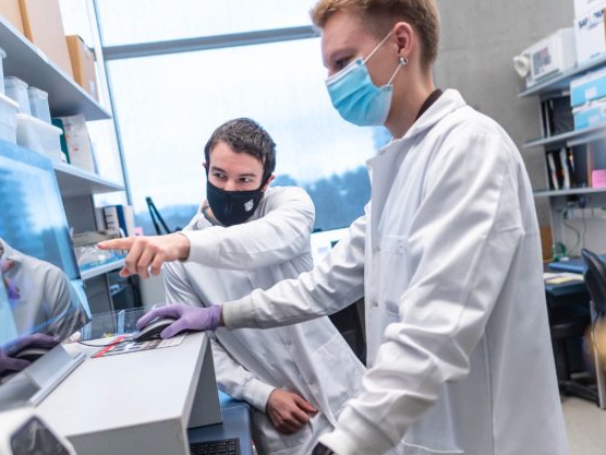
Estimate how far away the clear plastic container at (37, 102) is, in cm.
202.9
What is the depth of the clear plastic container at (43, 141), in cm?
177.0
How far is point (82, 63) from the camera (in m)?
2.516
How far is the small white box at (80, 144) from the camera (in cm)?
250.0
